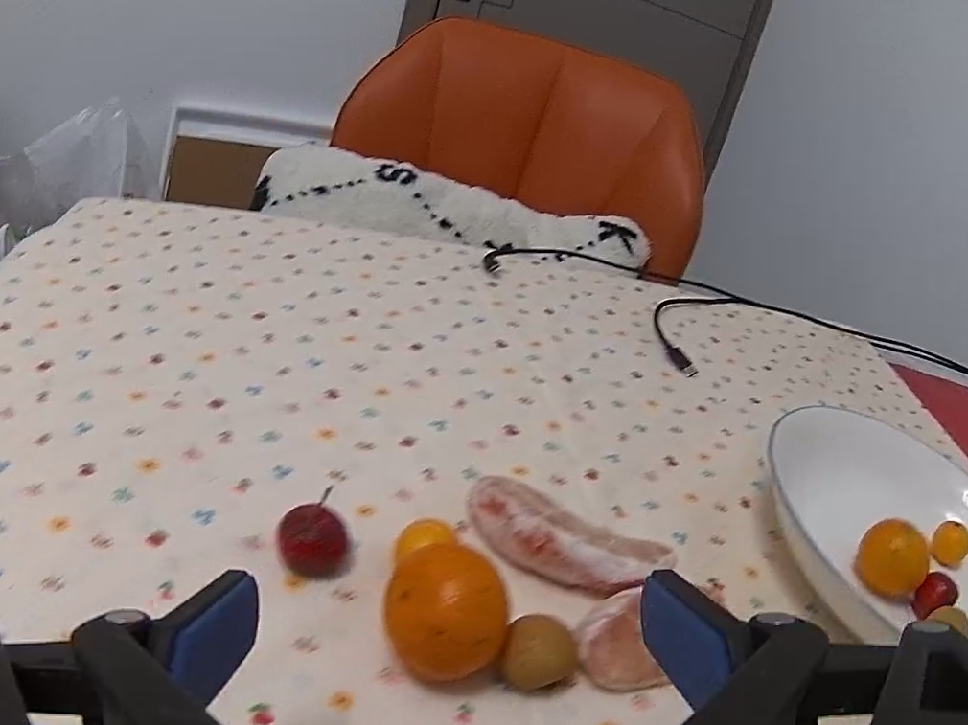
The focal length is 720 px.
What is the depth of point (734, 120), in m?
1.651
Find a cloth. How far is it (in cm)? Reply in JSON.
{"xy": [172, 367], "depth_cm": 32.2}
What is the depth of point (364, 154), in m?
0.841
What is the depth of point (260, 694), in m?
0.200
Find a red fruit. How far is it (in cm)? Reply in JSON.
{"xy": [934, 593], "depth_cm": 27.7}
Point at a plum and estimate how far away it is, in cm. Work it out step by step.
Pixel: (311, 538)
Endpoints: (300, 505), (326, 580)
Apparent size = √((326 - 300)² + (580 - 505)²) = 79 px
Physical size ≈ 2.8 cm
Distance from the camera = focal length · physical size / apparent size = 720 · 2.8 / 79 = 25.5 cm
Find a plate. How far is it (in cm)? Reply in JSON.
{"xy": [825, 463], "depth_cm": 36.3}
